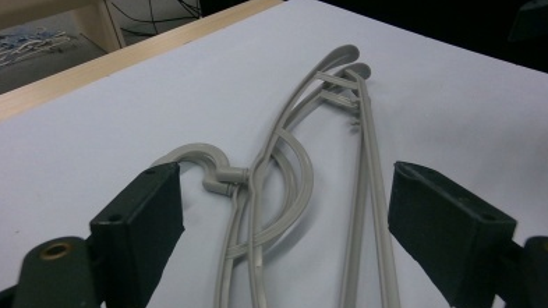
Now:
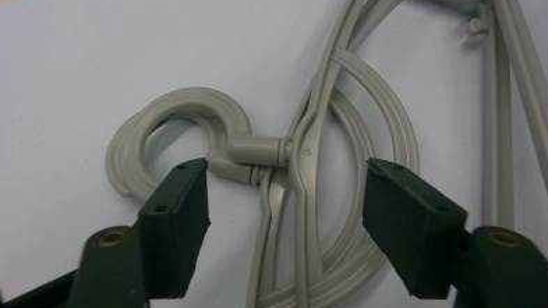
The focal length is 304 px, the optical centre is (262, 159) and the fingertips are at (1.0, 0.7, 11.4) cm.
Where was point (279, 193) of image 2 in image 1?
[243, 199]
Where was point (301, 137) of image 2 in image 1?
[255, 168]
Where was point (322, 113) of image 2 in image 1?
[267, 157]
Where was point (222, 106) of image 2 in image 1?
[214, 152]
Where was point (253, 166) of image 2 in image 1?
[229, 184]
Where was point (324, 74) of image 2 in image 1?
[269, 139]
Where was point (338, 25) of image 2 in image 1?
[279, 115]
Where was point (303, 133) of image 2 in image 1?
[256, 165]
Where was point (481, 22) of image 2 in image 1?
[357, 119]
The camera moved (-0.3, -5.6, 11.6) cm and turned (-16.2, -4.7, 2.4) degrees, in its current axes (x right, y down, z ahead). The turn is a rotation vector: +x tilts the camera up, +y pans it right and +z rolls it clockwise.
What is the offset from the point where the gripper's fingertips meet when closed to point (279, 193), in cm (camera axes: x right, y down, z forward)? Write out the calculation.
Match in image 1: (243, 199)
Lens distortion: small
Without the rotation = (243, 199) rotated by (16.2, 4.7, -2.4) degrees = (268, 113)
Disparity in y = 113 - 193 = -80 px
Pixels from centre = 113 - 159 = -46 px
Depth = (focal length * move down - pixels from centre * move ahead) / disparity = (304 * (-5.6) - (-46) * 11.6) / (-80) = (-1702.4 - (-533.6)) / (-80) = -1168.8 / (-80) = 14.6 cm
Right of the camera = (x - centre x) * depth / focal length = (279 - 262) * 14.6 / 304 = 0.8 cm
Down from the camera = (y - centre y) * depth / focal length = (193 - 159) * 14.6 / 304 = 1.6 cm
Offset = (right, down, depth) - fingertips = (0.8, 1.6, 14.6) - (1.0, 0.7, 11.4) = (-0.2, 0.9, 3.2) cm
Between the fingers? no
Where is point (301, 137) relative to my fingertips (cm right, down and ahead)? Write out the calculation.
Match in image 1: (255, 168)
Lens distortion: small
Without the rotation = (255, 168) rotated by (16.2, 4.7, -2.4) degrees = (279, 80)
Disparity in y = 80 - 137 = -57 px
Pixels from centre = 80 - 159 = -79 px
Depth = (focal length * move down - pixels from centre * move ahead) / disparity = (304 * (-5.6) - (-79) * 11.6) / (-57) = (-1702.4 - (-916.4)) / (-57) = -786 / (-57) = 13.8 cm
Right of the camera = (x - centre x) * depth / focal length = (301 - 262) * 13.8 / 304 = 1.8 cm
Down from the camera = (y - centre y) * depth / focal length = (137 - 159) * 13.8 / 304 = -1.0 cm
Offset = (right, down, depth) - fingertips = (1.8, -1.0, 13.8) - (1.0, 0.7, 11.4) = (0.8, -1.7, 2.4) cm
Between the fingers? no
